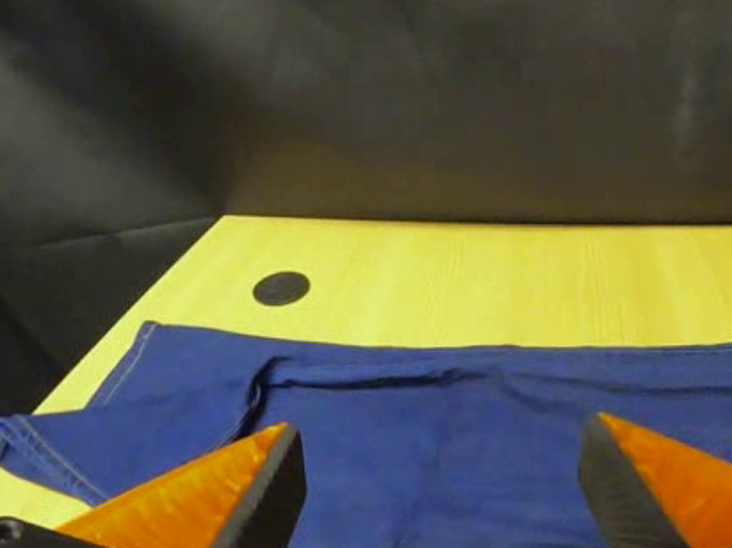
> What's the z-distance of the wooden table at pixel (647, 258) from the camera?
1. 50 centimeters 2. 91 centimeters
1
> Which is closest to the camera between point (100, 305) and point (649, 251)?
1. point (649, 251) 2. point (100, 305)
1
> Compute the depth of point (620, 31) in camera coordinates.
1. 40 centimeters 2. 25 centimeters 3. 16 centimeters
1
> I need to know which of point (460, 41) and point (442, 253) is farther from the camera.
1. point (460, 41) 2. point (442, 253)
2
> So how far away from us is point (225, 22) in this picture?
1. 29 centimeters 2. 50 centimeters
2
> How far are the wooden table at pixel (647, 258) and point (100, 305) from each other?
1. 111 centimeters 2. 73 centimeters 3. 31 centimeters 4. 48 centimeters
2
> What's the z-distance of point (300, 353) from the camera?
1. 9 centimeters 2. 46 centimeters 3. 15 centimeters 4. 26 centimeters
2
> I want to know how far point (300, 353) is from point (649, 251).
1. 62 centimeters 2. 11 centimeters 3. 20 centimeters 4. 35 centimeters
4
